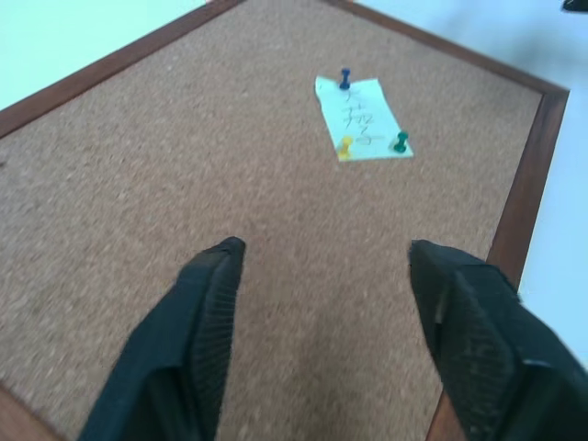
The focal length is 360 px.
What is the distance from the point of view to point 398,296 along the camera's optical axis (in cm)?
17.9

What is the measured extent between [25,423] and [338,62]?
289 millimetres

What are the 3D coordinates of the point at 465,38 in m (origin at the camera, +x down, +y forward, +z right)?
(-0.182, 0.353, 0.169)

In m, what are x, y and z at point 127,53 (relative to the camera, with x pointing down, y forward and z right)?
(-0.124, 0.263, -0.121)

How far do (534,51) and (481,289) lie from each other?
1.279ft

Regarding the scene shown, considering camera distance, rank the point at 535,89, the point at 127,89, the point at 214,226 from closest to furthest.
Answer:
the point at 214,226
the point at 127,89
the point at 535,89

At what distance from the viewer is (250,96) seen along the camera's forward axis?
0.828 ft

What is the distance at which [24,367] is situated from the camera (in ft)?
0.465

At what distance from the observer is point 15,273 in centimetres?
16.2

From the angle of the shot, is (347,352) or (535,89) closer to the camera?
(347,352)

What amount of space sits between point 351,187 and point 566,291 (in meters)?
0.132

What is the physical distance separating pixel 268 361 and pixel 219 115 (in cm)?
15.9

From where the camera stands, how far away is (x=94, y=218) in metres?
0.183

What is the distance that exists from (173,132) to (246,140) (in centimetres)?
4.5

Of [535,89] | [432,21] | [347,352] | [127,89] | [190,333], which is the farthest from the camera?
[432,21]

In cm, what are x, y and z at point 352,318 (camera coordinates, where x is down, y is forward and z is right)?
(4.4, 16.9, 2.7)

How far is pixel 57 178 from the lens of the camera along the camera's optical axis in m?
0.194

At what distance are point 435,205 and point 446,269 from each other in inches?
5.72

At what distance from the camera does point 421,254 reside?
98 mm

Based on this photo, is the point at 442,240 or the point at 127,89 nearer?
the point at 442,240

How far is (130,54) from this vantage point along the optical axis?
0.863 ft

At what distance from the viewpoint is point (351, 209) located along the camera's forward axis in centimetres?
20.7

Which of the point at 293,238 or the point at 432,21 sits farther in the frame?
the point at 432,21
